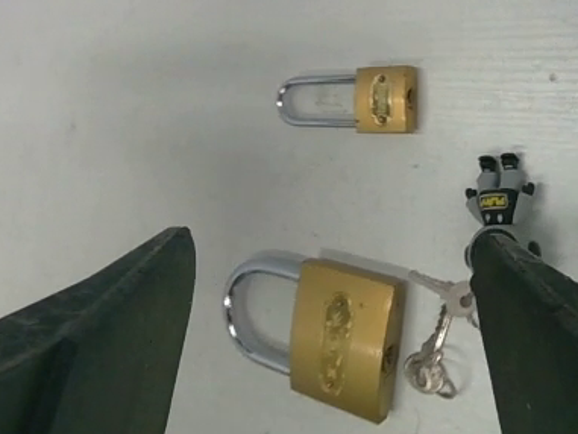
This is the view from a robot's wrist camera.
- Quick one: the spot at [18, 132] nearer the lens than the larger brass padlock seen at [329, 331]?
(A) No (B) Yes
- (A) No
- Please tell me the depth of the spot at [307, 361] as seen from the camera.
(A) 32.2 cm (B) 67.1 cm
- (A) 32.2 cm
- Say how far the larger brass padlock seen at [329, 331] is from the small brass padlock seen at [360, 99].
(A) 17.5 cm (B) 10.8 cm
- (B) 10.8 cm
- For this image, is the camera closer to the small brass padlock seen at [360, 99] or not, when compared with the spot at [17, 275]?
(A) No (B) Yes
- (B) Yes
- Report the depth value at the spot at [557, 69].
(A) 15.9 cm (B) 25.2 cm (C) 40.1 cm
- (B) 25.2 cm
- In this picture, how far from the camera is the spot at [568, 88]?
(A) 12.5 cm (B) 25.1 cm (C) 50.4 cm
- (B) 25.1 cm
- Find the distance between the spot at [109, 316] and the camera.
(A) 10.1 cm (B) 2.7 cm (C) 19.3 cm (D) 5.2 cm
- (A) 10.1 cm
